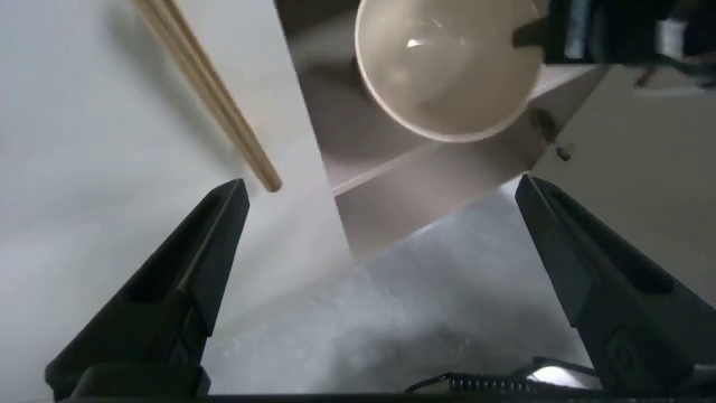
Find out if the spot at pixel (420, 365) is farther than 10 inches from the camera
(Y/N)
Y.
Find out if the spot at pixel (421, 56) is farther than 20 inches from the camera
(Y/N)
N.
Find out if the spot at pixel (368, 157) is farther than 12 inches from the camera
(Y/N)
Y.
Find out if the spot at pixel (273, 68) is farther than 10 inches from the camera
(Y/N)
N.
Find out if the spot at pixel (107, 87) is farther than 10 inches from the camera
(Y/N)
N.
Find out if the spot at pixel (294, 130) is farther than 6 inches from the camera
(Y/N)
Y.
